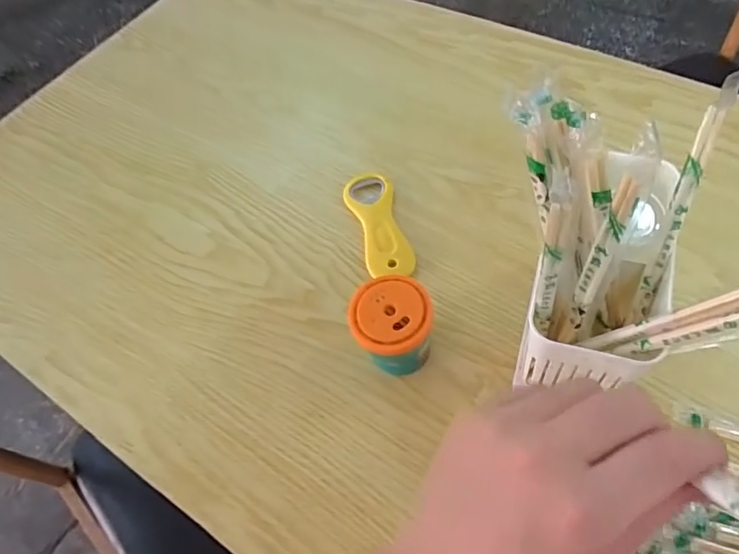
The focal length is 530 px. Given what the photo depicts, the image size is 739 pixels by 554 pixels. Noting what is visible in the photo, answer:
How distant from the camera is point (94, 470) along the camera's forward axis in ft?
2.588

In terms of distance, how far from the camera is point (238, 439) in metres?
0.419

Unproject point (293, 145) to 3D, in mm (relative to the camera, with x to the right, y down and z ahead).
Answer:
(-79, -140, 574)

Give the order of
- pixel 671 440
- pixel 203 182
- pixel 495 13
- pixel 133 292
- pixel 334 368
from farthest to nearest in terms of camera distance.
pixel 495 13
pixel 203 182
pixel 133 292
pixel 334 368
pixel 671 440

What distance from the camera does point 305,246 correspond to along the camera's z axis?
1.650 feet

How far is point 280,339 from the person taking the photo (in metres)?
0.457

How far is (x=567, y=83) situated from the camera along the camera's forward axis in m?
0.552

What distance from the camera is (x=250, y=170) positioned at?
56.3cm

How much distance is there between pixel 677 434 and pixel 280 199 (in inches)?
16.48

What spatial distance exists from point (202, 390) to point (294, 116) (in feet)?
1.025

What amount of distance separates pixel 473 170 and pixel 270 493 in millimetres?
335

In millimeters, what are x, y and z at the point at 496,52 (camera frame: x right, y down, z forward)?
(144, -254, 594)

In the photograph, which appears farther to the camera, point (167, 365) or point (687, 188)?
point (167, 365)

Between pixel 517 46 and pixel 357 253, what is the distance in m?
0.317

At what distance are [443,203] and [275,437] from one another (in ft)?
0.831

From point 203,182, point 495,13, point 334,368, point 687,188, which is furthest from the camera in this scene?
point 495,13

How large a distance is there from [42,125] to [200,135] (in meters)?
0.209

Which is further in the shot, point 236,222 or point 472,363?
point 236,222

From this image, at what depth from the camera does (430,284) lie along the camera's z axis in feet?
1.522

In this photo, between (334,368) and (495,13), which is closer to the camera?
(334,368)

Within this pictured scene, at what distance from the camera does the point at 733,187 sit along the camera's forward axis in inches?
18.22

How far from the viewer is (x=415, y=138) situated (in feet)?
1.799

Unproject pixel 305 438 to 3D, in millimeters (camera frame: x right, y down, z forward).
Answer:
(-48, 123, 411)
